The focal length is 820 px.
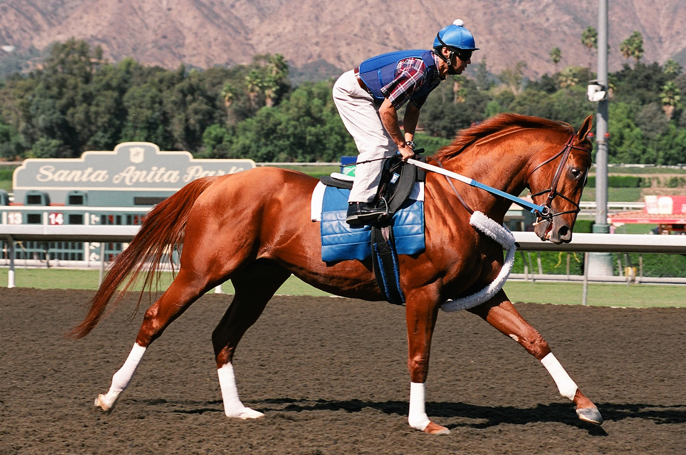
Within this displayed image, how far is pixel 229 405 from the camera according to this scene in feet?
16.4

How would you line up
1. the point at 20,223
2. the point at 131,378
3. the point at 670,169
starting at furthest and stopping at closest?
the point at 670,169
the point at 20,223
the point at 131,378

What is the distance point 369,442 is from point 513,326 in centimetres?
107

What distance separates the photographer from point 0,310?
8.80 meters

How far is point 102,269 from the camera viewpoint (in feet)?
33.0

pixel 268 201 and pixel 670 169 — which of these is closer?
pixel 268 201

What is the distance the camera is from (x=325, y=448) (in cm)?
437

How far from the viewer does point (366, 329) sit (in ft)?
26.3

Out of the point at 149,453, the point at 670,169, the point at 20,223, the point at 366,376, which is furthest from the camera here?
the point at 670,169

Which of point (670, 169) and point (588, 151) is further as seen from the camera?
point (670, 169)

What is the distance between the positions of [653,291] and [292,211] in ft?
25.1

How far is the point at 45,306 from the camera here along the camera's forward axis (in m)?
9.11

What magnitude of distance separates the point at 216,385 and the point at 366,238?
5.99 ft

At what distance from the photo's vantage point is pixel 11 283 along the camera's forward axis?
10472 mm

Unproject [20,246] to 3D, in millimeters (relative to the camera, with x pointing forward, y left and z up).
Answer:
(13965, 5469, -319)

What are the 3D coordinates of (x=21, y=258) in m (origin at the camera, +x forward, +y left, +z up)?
(14.91, 5.82, -0.57)

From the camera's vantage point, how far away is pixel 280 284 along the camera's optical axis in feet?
17.5

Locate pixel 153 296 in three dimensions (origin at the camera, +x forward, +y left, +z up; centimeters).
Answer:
(1043, 240, -88)

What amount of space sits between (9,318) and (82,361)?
2.26 meters

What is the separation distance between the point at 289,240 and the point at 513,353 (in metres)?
2.83

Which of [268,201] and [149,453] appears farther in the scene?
[268,201]

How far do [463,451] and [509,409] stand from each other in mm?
1021

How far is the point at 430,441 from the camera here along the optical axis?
177 inches
